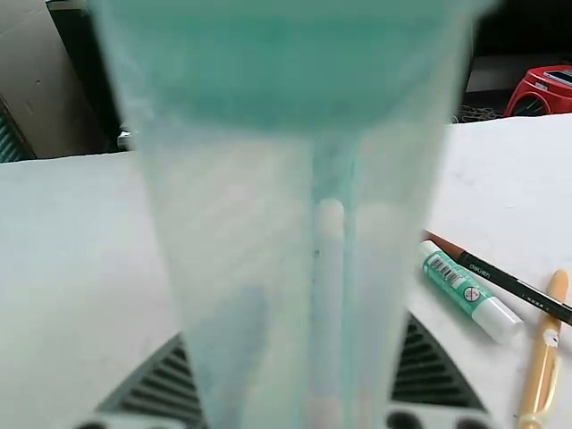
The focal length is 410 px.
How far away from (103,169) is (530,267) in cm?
32.7

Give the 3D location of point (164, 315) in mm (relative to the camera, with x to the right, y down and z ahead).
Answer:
(-66, 61, 237)

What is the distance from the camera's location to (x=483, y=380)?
0.212 m

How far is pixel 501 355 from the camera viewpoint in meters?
0.222

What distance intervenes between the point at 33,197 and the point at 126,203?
0.236 feet

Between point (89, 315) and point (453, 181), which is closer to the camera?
point (89, 315)

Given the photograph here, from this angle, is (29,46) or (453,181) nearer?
(453,181)

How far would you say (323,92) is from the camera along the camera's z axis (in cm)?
17.5

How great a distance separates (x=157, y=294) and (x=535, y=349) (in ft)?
0.706

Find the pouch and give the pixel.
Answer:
(268, 223)

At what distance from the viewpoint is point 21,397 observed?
201mm

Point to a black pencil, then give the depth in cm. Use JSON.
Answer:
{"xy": [514, 288], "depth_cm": 24.6}

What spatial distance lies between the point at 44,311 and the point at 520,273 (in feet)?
0.978

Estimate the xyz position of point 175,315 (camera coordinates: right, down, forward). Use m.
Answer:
(-0.059, 0.061, 0.238)

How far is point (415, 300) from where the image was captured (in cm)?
24.8

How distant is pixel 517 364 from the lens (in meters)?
0.218

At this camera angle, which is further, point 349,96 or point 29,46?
point 29,46

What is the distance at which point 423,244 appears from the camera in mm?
273

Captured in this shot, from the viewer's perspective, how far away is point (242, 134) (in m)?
0.180

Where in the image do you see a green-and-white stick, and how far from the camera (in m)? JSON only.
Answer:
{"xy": [465, 287], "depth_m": 0.242}

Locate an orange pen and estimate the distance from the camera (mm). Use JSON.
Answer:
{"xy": [545, 349], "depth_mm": 218}
